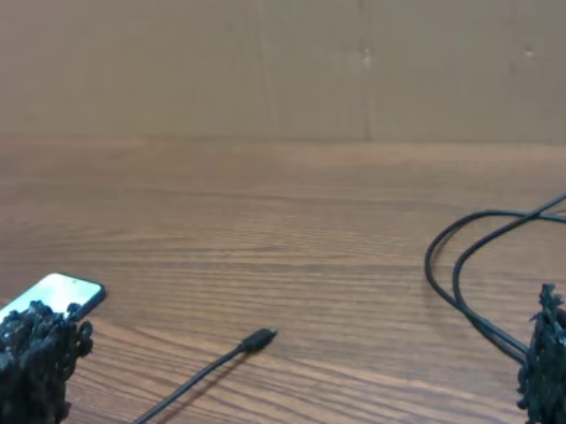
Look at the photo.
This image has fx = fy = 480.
Need the left-right offset of the smartphone located at x=60, y=291 wrt the fingertips.
(a) right: 8.8 in (b) left: 8.8 in
b
Please estimate how far the smartphone located at x=60, y=291 lies ahead of the gripper tips along its pointing axis.
(a) 10.5 in (b) 15.9 in
a
